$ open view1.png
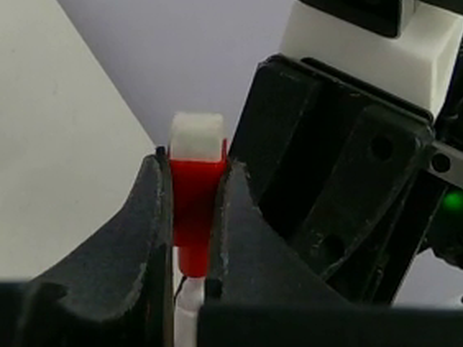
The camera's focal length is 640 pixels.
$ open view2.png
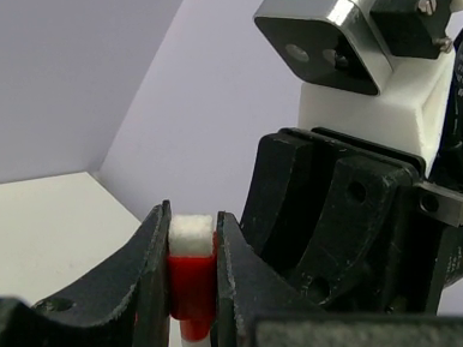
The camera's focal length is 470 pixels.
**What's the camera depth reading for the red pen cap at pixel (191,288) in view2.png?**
roughly 12.0 cm

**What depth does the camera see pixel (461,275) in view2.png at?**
roughly 20.1 cm

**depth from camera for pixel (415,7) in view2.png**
roughly 13.8 cm

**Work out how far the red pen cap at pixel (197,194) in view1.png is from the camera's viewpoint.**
roughly 11.8 cm

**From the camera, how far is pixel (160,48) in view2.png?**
roughly 90.6 cm

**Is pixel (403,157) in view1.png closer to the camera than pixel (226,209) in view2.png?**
yes

